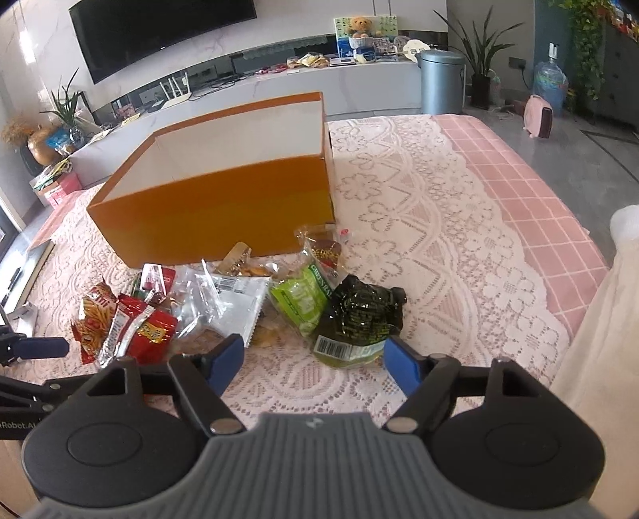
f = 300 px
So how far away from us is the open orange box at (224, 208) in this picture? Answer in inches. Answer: 11.2 inches
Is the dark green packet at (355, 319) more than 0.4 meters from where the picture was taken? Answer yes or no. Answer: no
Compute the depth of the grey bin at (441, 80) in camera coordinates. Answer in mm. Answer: 1243 millimeters
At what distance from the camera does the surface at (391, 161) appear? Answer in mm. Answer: 434 millimeters
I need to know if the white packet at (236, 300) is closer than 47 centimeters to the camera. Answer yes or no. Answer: yes
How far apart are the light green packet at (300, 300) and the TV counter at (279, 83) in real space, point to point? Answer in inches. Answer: 64.0 inches
